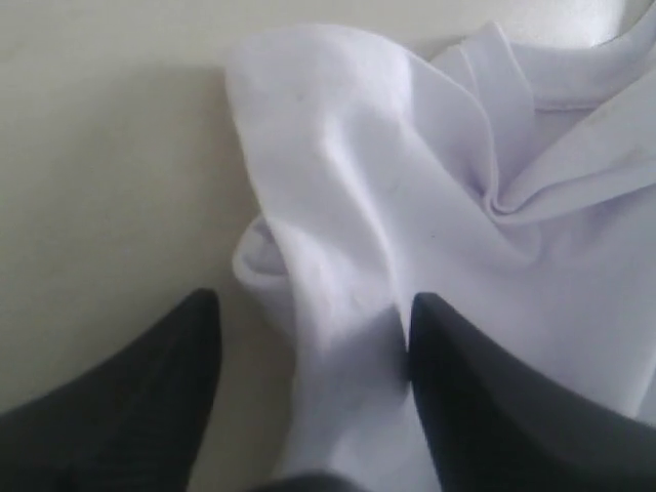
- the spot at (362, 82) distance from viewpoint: 13.3 centimetres
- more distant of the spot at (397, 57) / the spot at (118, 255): the spot at (397, 57)
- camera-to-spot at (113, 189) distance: 11.9 centimetres
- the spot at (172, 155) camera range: 12.6 centimetres
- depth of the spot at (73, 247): 11.4 centimetres
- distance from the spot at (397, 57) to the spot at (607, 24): 12.8 centimetres
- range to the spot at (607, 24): 21.7 centimetres
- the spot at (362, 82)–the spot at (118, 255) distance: 7.5 centimetres
